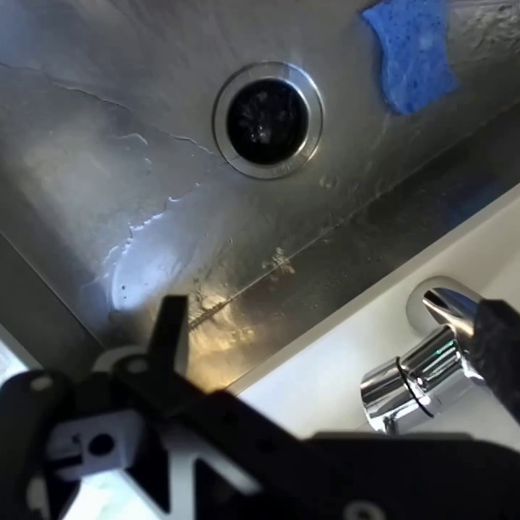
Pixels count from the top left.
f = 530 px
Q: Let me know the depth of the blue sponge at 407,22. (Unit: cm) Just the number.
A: 51.4
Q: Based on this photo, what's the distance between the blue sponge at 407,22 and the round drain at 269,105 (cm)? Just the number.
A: 15.3
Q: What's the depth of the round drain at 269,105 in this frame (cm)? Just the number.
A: 53.9
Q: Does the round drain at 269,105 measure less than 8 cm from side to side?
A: no
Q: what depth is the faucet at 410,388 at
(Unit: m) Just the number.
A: 0.369
